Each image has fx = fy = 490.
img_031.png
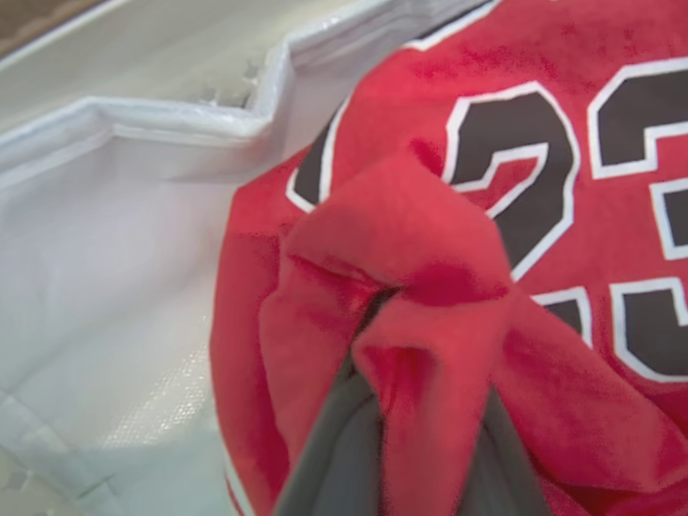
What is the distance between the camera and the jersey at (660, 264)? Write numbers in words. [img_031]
Eleven centimetres
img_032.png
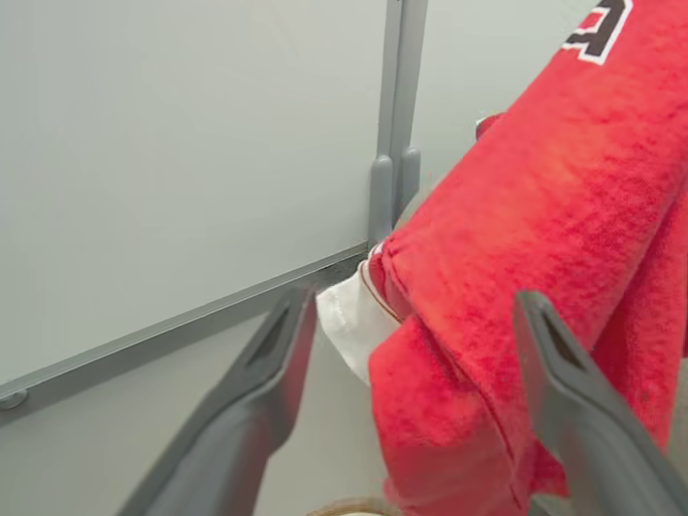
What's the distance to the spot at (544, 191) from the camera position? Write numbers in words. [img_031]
Eleven centimetres
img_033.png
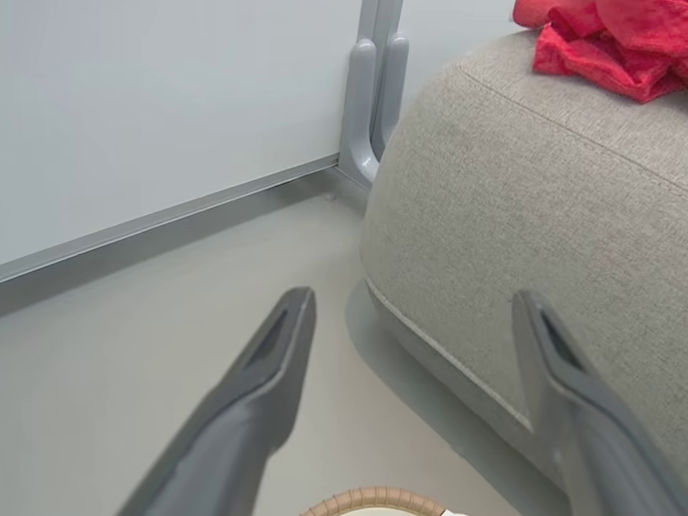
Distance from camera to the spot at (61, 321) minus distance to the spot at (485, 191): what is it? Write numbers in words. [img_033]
Twenty centimetres
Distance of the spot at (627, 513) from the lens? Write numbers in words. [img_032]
Six centimetres
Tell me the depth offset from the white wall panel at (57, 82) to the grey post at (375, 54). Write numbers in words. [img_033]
Twenty centimetres
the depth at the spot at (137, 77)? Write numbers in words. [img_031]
Ten centimetres
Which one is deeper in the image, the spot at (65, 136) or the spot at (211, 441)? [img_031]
The spot at (211, 441)
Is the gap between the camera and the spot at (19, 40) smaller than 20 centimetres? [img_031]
Yep
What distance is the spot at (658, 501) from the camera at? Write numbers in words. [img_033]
Six centimetres
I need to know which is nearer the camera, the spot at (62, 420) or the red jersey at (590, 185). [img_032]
The red jersey at (590, 185)
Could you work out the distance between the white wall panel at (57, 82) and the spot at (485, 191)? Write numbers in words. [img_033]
Thirty-six centimetres
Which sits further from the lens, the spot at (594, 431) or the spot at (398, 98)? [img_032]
The spot at (398, 98)
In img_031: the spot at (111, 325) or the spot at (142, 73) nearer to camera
The spot at (142, 73)
